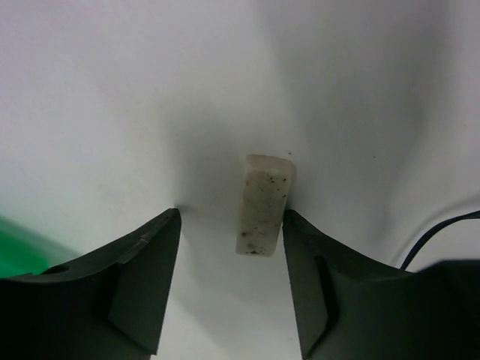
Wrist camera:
### Tell me the distance from the camera to the green bin. (Unit: cm) Answer in a sentence.
The green bin is at a depth of 16.0 cm.

### Looking at the speckled beige eraser, how wide is it (cm)? Answer in a sentence.
From the image, the width of the speckled beige eraser is estimated at 2.0 cm.

### Along the viewing direction, how far away is the speckled beige eraser (cm)? Answer in a sentence.
Measured from the camera, the speckled beige eraser is 13.5 cm away.

